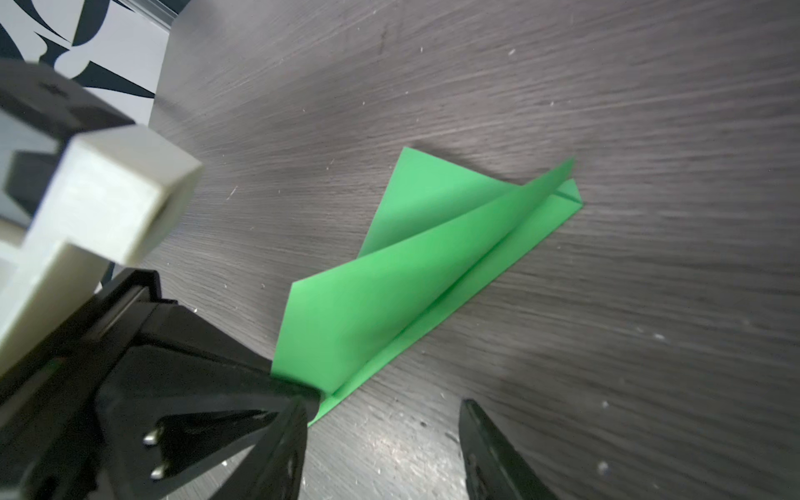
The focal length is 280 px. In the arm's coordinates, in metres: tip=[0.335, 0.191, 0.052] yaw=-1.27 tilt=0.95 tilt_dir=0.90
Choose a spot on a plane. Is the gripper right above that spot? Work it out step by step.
Plane: pixel (390, 294)
Going straight down, the gripper lands at: (432, 394)
Offset right in the image ≈ 0.000 m
Offset up in the image ≈ 0.039 m
Image right, in the arm's axes = (cos(yaw), sin(yaw)) = (cos(-1.27), sin(-1.27)) = (0.296, -0.955)
Image up, in the arm's axes = (-sin(yaw), cos(yaw)) = (0.955, 0.296)
Move = offset right * image right + offset up * image up = 0.000 * (0.296, -0.955) + 0.039 * (0.955, 0.296) = (0.037, 0.012) m
Target = tip + move = (0.335, 0.191) + (0.037, 0.012) = (0.372, 0.203) m
Distance to move = sqrt(0.037^2 + 0.012^2) = 0.039 m
Lined up (within 0.02 m)? 0.039 >= 0.02, so no
